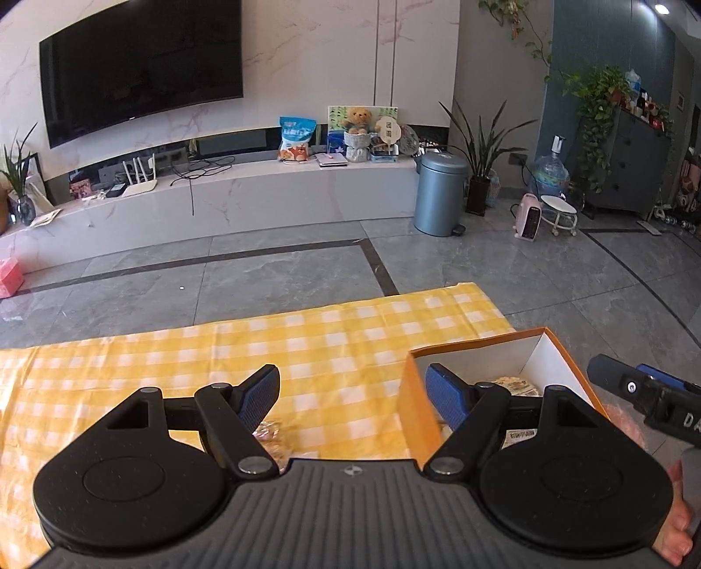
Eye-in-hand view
Taking depth into account, the blue-grey bin at pixel (x=439, y=193) and the yellow checked cloth at pixel (x=333, y=350) are 125 centimeters apart.
The orange cardboard box at pixel (x=414, y=407) has a depth from the camera of 35 centimeters.
Relative to the camera, the blue-grey bin at pixel (x=439, y=193) sits at a depth of 152 centimeters.
The distance between the lens and the yellow checked cloth at pixel (x=333, y=350) is 51 centimeters.
The actual distance between the orange cardboard box at pixel (x=414, y=407) and point (x=518, y=194) is close to 230 centimeters.
The Euclidean distance from point (x=447, y=312) to point (x=448, y=333) measures 5 centimeters.
